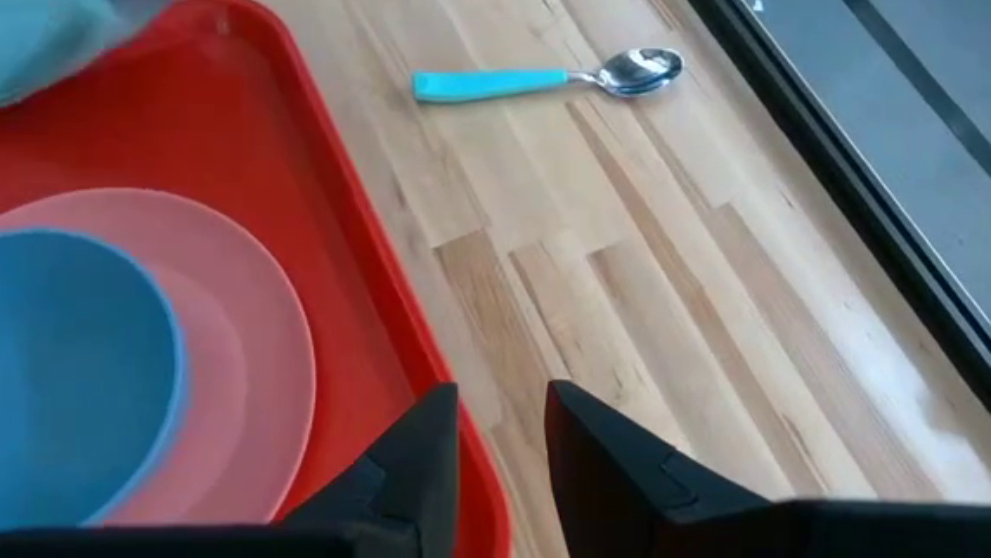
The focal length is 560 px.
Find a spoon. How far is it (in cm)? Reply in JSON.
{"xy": [638, 71], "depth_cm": 40.8}
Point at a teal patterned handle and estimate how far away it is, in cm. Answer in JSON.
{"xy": [473, 85], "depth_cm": 39.8}
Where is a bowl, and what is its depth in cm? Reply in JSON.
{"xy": [33, 350], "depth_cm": 31.4}
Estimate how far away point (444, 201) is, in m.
0.38
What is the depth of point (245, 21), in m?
0.40
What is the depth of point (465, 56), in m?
0.42
